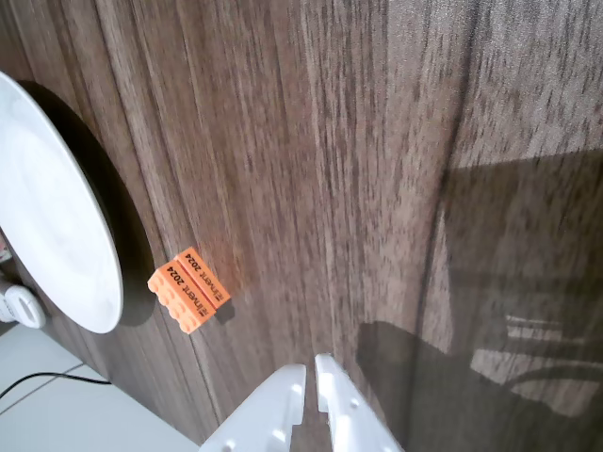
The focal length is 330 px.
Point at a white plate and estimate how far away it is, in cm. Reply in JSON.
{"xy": [53, 223], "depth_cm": 26.7}
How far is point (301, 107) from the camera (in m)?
0.106
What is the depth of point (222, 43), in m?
0.114
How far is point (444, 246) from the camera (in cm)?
9.9
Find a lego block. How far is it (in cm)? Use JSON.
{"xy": [189, 258], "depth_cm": 17.3}
